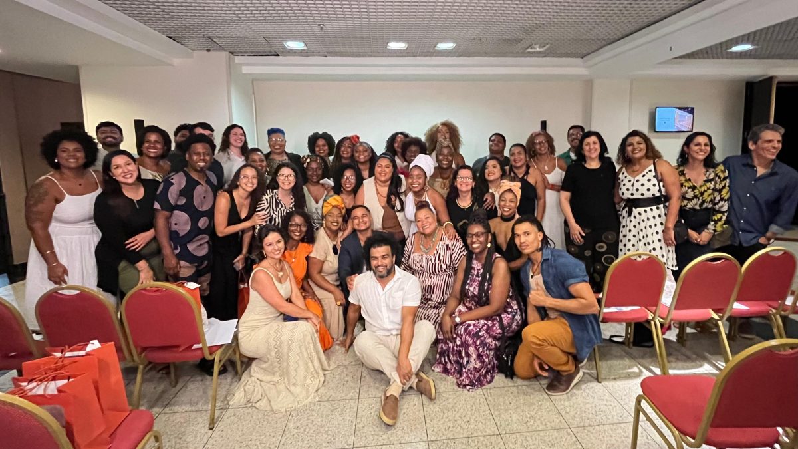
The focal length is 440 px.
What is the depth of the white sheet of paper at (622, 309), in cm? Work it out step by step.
Opposite edges: (603, 308), (641, 308)
True size ~ 24.7 cm
Size in pixels = 641 - 603 = 38 px
Depth = focal length * true size / size in pixels = 440 * 24.7 / 38 = 286.0 cm
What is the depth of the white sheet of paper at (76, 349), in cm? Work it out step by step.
Opposite edges: (52, 355), (100, 343)
True size ~ 19.1 cm
Size in pixels = sqrt((100 - 52)**2 + (355 - 343)**2) = 49 px
Depth = focal length * true size / size in pixels = 440 * 19.1 / 49 = 171.5 cm
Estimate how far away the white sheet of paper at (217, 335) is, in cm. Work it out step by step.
Opposite edges: (192, 348), (237, 320)
True size ~ 33.6 cm
Size in pixels = sqrt((237 - 192)**2 + (348 - 320)**2) = 53 px
Depth = focal length * true size / size in pixels = 440 * 33.6 / 53 = 278.9 cm
